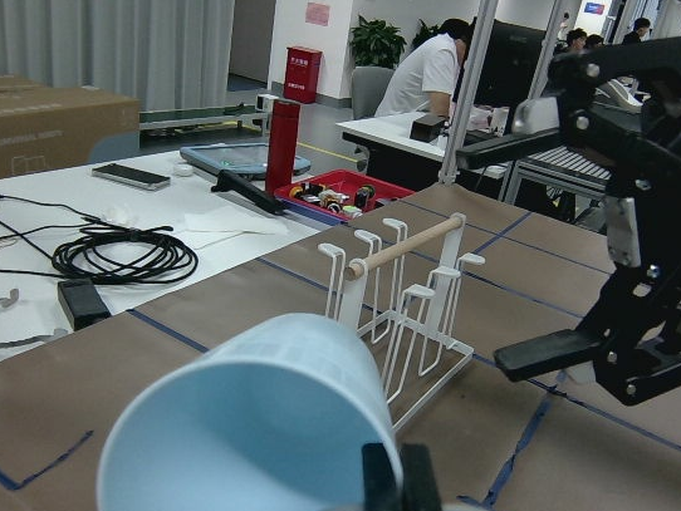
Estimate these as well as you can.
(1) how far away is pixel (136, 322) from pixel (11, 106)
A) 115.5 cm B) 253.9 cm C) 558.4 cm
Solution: B)
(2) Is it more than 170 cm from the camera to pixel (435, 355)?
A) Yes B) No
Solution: B)
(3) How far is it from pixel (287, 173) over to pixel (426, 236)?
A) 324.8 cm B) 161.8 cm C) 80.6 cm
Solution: C)
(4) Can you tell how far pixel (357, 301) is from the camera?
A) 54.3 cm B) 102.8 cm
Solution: A)
